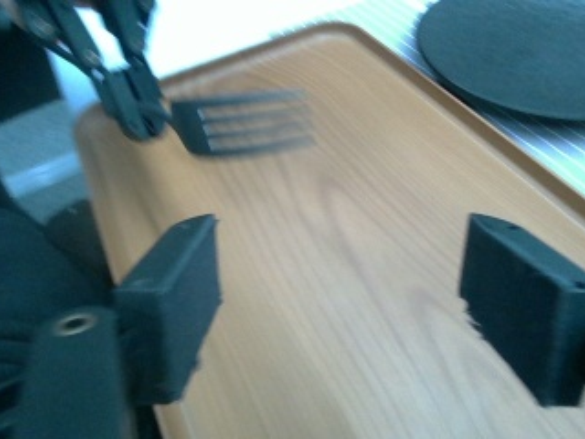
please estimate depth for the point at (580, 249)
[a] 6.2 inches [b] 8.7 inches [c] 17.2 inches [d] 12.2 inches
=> [b]
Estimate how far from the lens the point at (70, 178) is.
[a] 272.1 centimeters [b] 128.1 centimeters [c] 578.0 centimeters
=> [b]
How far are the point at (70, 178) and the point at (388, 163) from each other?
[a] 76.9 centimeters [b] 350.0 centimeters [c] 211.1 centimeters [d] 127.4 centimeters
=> [d]
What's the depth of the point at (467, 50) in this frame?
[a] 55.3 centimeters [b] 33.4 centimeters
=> [b]
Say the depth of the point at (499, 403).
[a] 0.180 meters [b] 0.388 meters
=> [a]
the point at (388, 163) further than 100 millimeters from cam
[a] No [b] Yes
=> [b]
